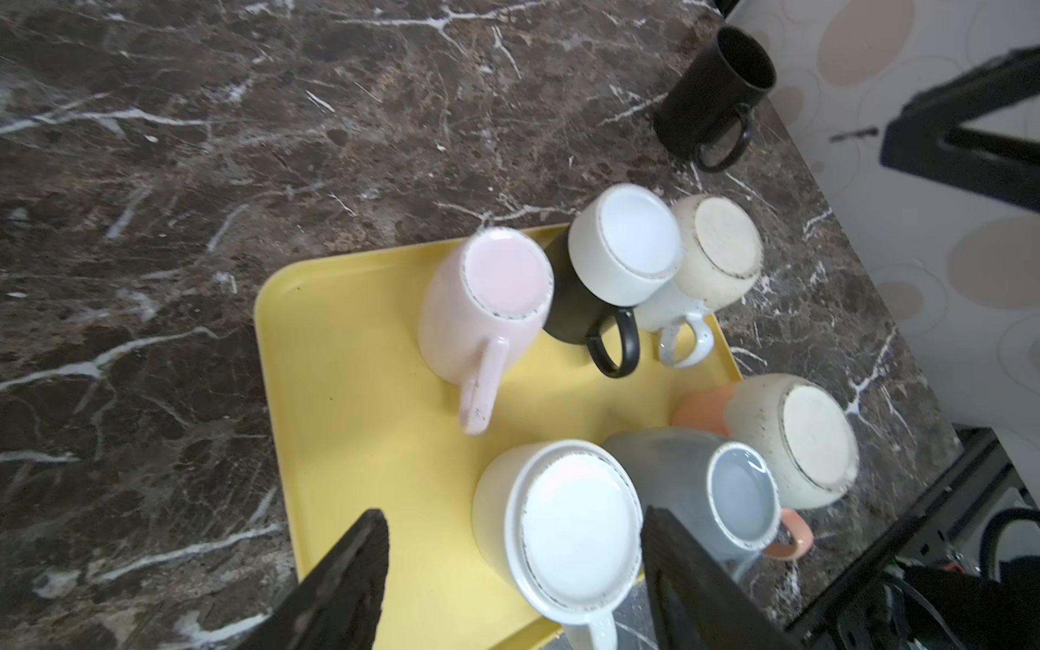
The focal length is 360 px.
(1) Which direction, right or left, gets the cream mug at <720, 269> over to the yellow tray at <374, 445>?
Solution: Left.
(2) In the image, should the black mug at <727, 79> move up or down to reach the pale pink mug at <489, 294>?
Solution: Down.
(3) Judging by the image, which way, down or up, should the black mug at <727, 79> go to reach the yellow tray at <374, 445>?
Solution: Down.
